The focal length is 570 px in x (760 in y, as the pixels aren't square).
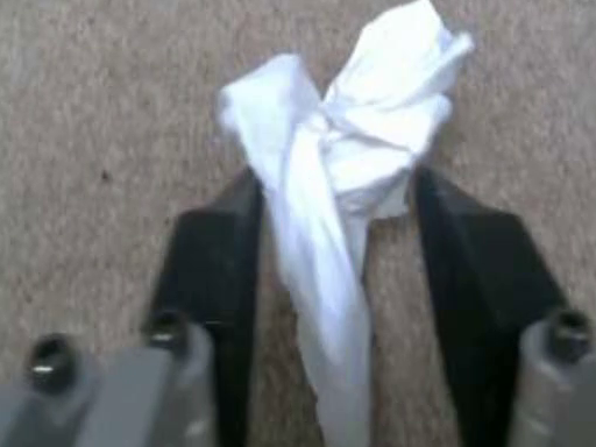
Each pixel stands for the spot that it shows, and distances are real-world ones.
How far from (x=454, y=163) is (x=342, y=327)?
0.06 metres

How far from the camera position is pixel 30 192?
5.73 inches

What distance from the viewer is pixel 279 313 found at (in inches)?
5.20

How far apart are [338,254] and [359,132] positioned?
1.01 inches

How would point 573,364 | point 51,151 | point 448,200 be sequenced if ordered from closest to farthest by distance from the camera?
point 573,364
point 448,200
point 51,151

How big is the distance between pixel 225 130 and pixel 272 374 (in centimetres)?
5.4

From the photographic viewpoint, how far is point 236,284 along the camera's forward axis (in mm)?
93

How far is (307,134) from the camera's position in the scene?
0.13 metres

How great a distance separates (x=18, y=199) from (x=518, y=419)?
0.12 meters

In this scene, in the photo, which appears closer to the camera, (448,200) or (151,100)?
(448,200)

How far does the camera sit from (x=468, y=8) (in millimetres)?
180

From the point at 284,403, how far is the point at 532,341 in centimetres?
6.1

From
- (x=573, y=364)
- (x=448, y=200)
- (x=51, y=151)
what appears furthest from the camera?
(x=51, y=151)

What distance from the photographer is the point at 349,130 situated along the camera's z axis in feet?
0.44

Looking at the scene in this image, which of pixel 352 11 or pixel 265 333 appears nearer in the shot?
pixel 265 333

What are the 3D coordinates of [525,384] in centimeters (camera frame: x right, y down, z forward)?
(3.3, 1.8, 8.4)

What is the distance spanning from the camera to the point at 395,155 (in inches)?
5.28

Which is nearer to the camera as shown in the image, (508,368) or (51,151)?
(508,368)

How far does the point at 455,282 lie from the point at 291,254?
0.04 meters

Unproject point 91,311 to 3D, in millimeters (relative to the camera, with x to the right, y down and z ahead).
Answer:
(-48, 15, 132)

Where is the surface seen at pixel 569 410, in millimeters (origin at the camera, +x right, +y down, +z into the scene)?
(38, 20, 80)

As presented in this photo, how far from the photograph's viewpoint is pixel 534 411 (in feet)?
0.27

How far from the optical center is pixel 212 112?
6.25 inches
